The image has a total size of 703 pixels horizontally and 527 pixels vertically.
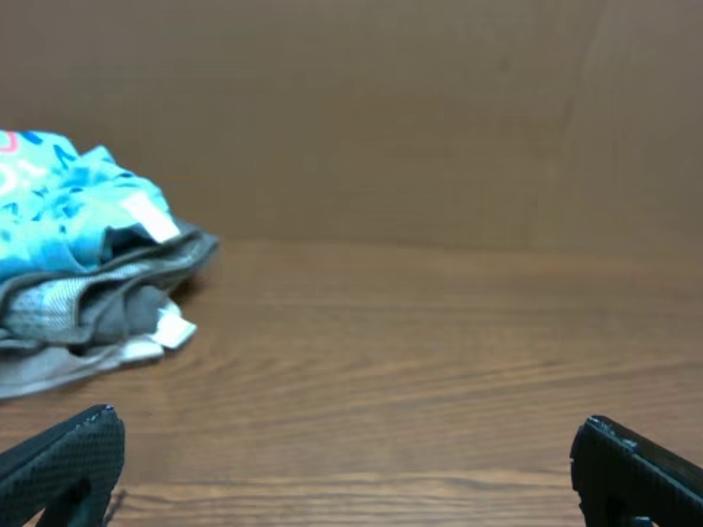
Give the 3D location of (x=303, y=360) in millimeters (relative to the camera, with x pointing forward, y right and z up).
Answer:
(412, -41, -84)

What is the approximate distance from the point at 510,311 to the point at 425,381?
0.575ft

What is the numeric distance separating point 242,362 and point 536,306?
34.1 centimetres

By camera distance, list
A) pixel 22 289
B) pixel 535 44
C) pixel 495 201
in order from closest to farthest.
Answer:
pixel 22 289
pixel 535 44
pixel 495 201

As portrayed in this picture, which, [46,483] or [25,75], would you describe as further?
[25,75]

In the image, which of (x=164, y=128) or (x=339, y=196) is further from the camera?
(x=339, y=196)

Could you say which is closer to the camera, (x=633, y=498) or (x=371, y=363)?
(x=633, y=498)

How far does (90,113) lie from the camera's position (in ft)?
1.71

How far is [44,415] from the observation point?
12.79 inches

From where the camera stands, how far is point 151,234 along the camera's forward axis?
1.252 feet

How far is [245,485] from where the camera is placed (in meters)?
0.30

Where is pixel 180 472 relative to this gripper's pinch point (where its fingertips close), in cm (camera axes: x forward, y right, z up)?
(20.4, -10.7, -9.8)

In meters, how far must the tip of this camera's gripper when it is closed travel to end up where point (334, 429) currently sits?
0.27

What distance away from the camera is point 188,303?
1.541ft

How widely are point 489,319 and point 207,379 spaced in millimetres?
296

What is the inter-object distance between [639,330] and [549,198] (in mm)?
214

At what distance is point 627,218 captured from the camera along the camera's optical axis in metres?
0.69

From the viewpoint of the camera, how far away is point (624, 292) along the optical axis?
60.8 centimetres

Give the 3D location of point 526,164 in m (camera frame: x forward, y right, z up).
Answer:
(0.626, 0.231, 0.130)

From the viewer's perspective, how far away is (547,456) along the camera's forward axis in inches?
13.64

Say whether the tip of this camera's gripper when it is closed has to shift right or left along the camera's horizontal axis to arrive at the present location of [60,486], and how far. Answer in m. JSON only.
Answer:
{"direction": "left", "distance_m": 0.046}

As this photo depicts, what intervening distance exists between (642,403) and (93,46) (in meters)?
0.63

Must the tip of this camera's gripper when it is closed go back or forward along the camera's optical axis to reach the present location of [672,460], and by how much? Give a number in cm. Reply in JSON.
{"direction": "back", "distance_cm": 2.3}

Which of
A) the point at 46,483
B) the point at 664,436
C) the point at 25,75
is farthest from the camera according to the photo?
the point at 25,75

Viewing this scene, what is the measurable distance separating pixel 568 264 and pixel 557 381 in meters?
0.29

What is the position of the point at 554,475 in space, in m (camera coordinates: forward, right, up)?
(0.332, 0.143, -0.149)

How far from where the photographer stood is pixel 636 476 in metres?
0.07
